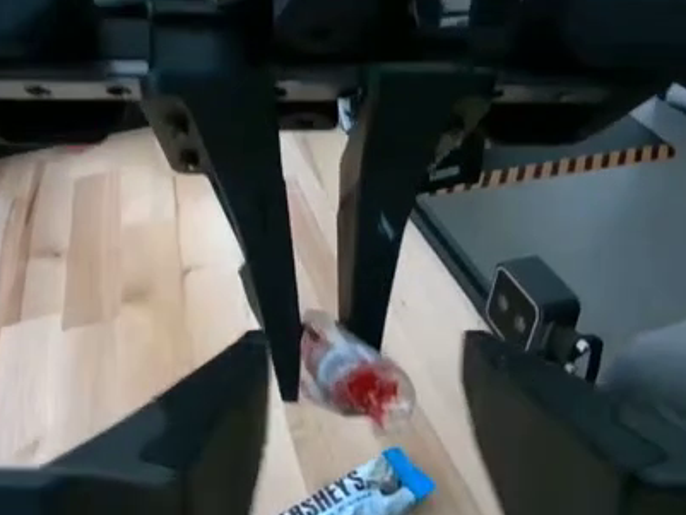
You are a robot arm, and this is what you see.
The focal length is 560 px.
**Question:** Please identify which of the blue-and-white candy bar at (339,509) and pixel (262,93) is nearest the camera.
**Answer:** That would be pixel (262,93).

